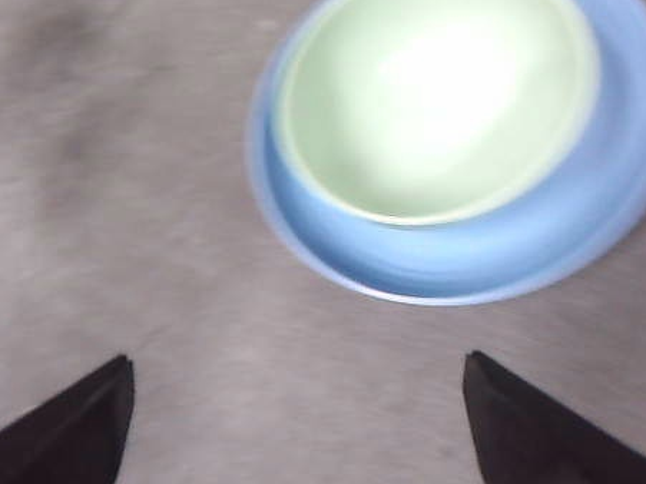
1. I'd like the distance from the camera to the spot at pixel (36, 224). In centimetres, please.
39.3 cm
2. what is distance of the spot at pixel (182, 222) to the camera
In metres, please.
0.366 m
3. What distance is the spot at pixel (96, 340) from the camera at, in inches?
14.0 in
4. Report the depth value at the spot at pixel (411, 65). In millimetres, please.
348 mm
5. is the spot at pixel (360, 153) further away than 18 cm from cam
Yes
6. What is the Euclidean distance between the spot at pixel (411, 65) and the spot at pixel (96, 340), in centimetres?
22.9 cm
